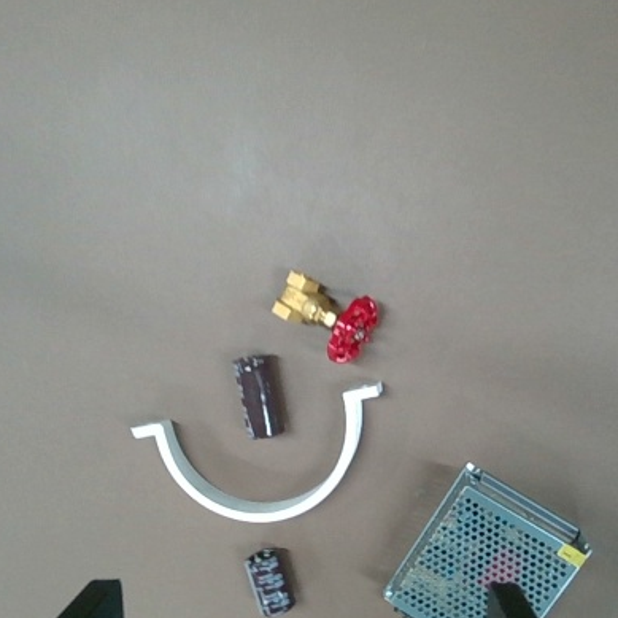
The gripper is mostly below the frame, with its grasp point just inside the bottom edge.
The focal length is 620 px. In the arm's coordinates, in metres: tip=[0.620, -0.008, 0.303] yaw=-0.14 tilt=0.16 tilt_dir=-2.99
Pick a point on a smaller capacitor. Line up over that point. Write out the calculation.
Smaller capacitor: pixel (270, 580)
Spot straight below the gripper: (392, 410)
Gap right in the image: about -0.094 m
Gap up in the image: about -0.134 m
Image right, in the arm's axes = (cos(yaw), sin(yaw)) = (cos(-0.14), sin(-0.14)) = (0.990, -0.140)
Image up, in the arm's axes = (-sin(yaw), cos(yaw)) = (0.140, 0.990)
Move = gap right * image right + gap up * image up = -0.094 * (0.990, -0.140) + (-0.134) * (0.140, 0.990) = (-0.112, -0.119) m
Target = tip + move = (0.620, -0.008) + (-0.112, -0.119) = (0.508, -0.127) m
Length of the move = sqrt((-0.112)^2 + (-0.119)^2) = 0.163 m
Lined up before moving (within 0.02 m)? 0.163 >= 0.02, so no
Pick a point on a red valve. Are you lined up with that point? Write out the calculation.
Red valve: pixel (331, 318)
Spot straight below the gripper: (392, 410)
Gap right in the image: about -0.040 m
Gap up in the image: about 0.071 m
Image right, in the arm's axes = (cos(yaw), sin(yaw)) = (cos(-0.14), sin(-0.14)) = (0.990, -0.140)
Image up, in the arm's axes = (-sin(yaw), cos(yaw)) = (0.140, 0.990)
Move = gap right * image right + gap up * image up = -0.040 * (0.990, -0.140) + 0.071 * (0.140, 0.990) = (-0.030, 0.076) m
Target = tip + move = (0.620, -0.008) + (-0.030, 0.076) = (0.590, 0.068) m
Length of the move = sqrt((-0.030)^2 + 0.076^2) = 0.082 m
Lined up (within 0.02 m)? 0.082 >= 0.02, so no
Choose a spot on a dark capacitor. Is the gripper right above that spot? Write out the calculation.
Dark capacitor: pixel (259, 396)
Spot straight below the gripper: (392, 410)
Gap right in the image: about -0.097 m
Gap up in the image: about 0.014 m
Image right, in the arm's axes = (cos(yaw), sin(yaw)) = (cos(-0.14), sin(-0.14)) = (0.990, -0.140)
Image up, in the arm's axes = (-sin(yaw), cos(yaw)) = (0.140, 0.990)
Move = gap right * image right + gap up * image up = -0.097 * (0.990, -0.140) + 0.014 * (0.140, 0.990) = (-0.094, 0.027) m
Target = tip + move = (0.620, -0.008) + (-0.094, 0.027) = (0.526, 0.019) m
Length of the move = sqrt((-0.094)^2 + 0.027^2) = 0.098 m
Lined up (within 0.02 m)? 0.098 >= 0.02, so no
